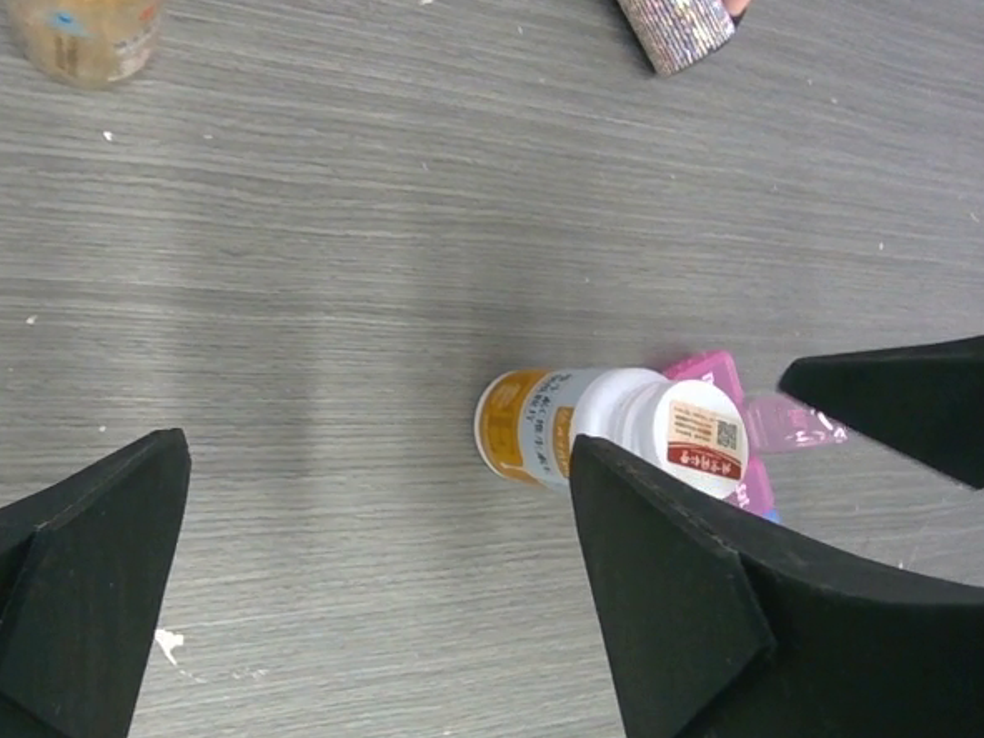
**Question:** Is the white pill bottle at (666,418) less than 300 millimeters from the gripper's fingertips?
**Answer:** Yep

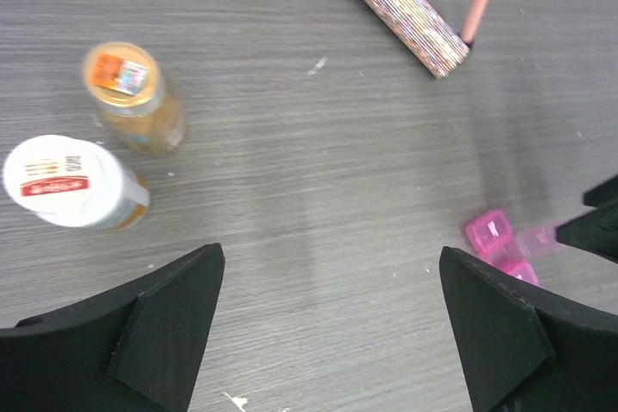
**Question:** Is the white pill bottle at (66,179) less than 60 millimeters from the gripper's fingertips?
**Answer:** Nope

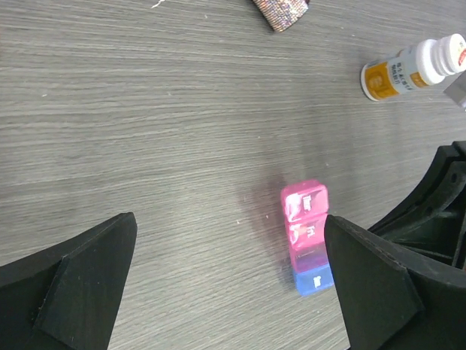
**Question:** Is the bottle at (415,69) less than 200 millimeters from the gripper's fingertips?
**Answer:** Nope

